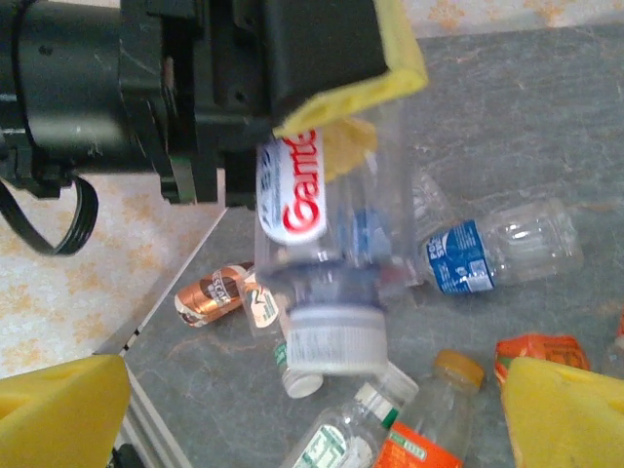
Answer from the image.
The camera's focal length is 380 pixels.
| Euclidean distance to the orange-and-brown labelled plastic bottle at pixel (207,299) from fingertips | 16.9 in. |
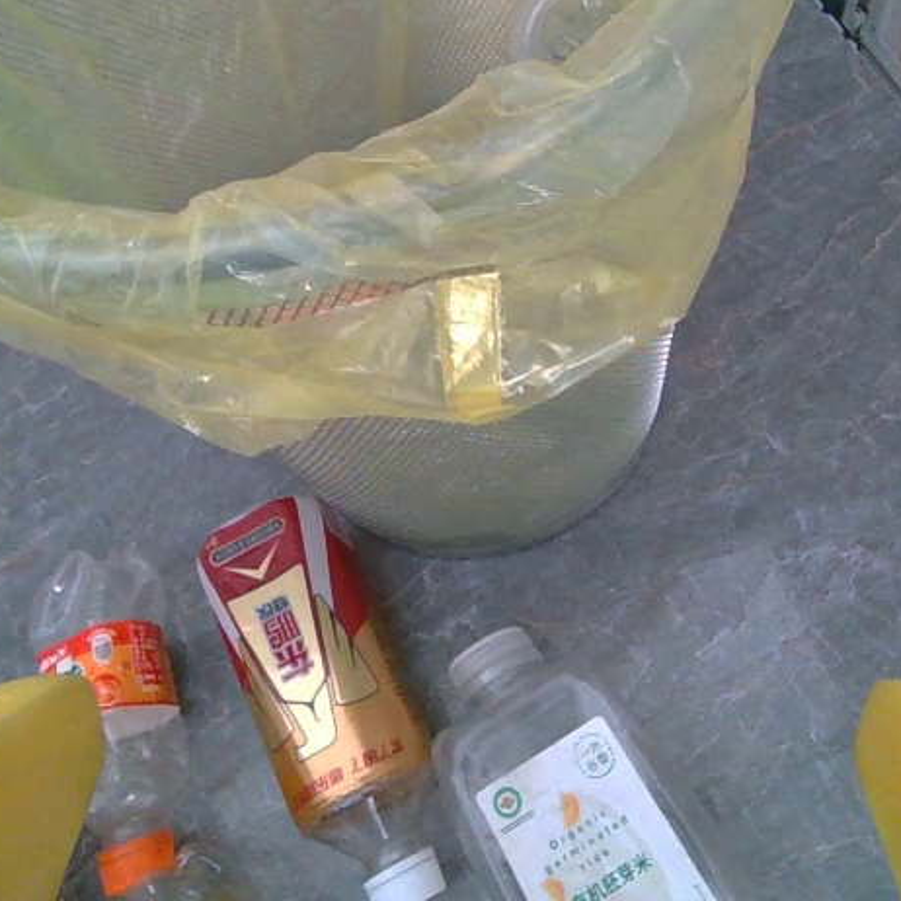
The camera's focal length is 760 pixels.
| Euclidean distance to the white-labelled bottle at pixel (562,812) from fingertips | 9.1 in. |
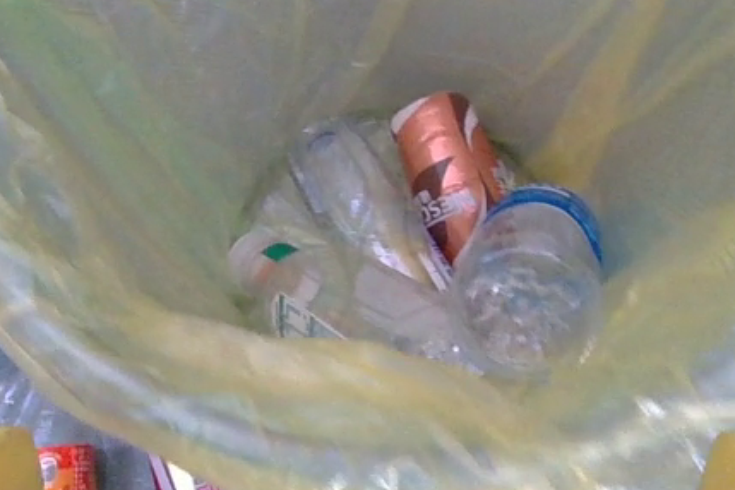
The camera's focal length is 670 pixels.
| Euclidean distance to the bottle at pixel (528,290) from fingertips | 7.7 in. |
